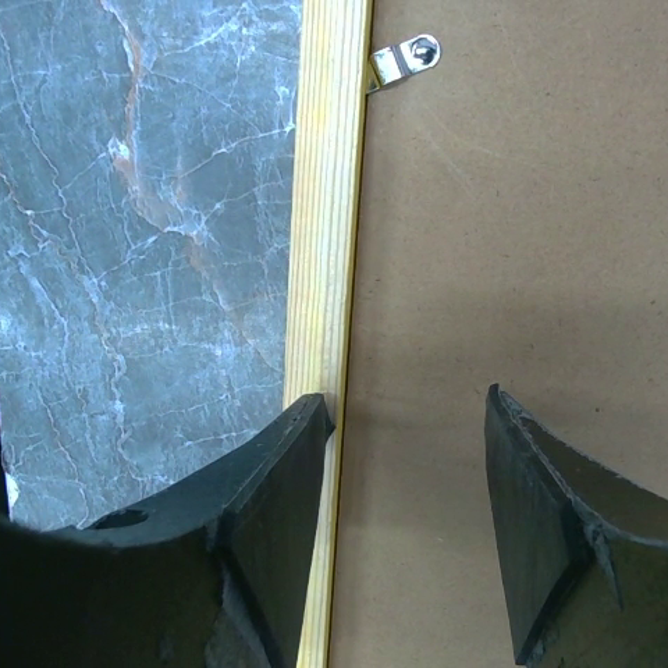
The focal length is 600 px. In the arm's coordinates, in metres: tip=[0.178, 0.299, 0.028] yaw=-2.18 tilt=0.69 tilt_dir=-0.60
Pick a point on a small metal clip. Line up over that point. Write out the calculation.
Small metal clip: pixel (411, 56)
Going straight down, the gripper lands at: (405, 387)
Gap right in the picture ≈ 0.003 m
Gap up in the picture ≈ 0.084 m
Picture right, in the arm's axes = (cos(yaw), sin(yaw)) = (cos(-2.18), sin(-2.18)) = (-0.572, -0.820)
Picture up, in the arm's axes = (-sin(yaw), cos(yaw)) = (0.820, -0.572)
Move = gap right × picture right + gap up × picture up = 0.003 × (-0.572, -0.820) + 0.084 × (0.820, -0.572) = (0.067, -0.051) m
New position = tip + move = (0.178, 0.299) + (0.067, -0.051) = (0.245, 0.248) m
Length of the move = √(0.067² + (-0.051)²) = 0.084 m
Lined up already (within 0.02 m)? 0.084 ≥ 0.02, so no
